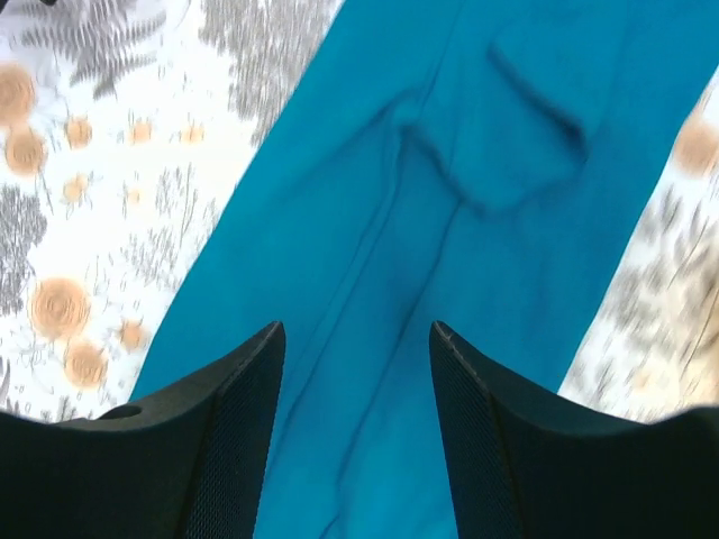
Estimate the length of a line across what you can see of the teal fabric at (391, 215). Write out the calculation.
Physical size ≈ 22.4 cm
Opposite edges: (264, 144), (587, 326)
Size in pixels = sqrt((587 - 264)^2 + (326 - 144)^2) = 371 px
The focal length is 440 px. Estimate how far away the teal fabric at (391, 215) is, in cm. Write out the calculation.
Depth = focal length * physical size / size in pixels = 440 * 22.4 / 371 = 26.6 cm
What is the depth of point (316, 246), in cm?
27.3
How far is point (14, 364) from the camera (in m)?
0.290
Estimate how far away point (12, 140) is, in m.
0.291
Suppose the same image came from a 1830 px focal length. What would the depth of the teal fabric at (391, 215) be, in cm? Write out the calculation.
Depth = focal length * physical size / size in pixels = 1830 * 22.4 / 371 = 110.5 cm
